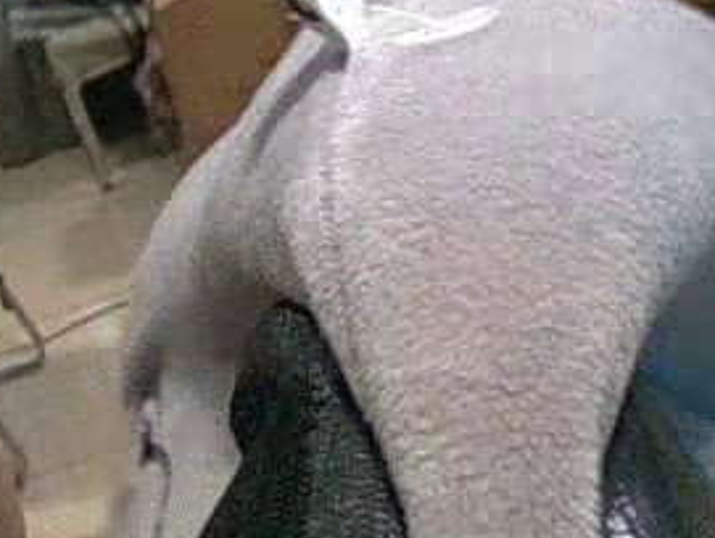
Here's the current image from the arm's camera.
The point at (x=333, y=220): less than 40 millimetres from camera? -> no
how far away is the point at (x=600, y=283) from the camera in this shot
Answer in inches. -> 2.8 inches.
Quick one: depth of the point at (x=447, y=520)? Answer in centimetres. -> It's roughly 6.3 centimetres from the lens.
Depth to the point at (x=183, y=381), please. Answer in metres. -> 0.122 metres, roughly.
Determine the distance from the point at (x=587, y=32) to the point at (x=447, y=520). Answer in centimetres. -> That's roughly 4.7 centimetres.
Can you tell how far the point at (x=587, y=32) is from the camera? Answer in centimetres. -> 9.2 centimetres or so.
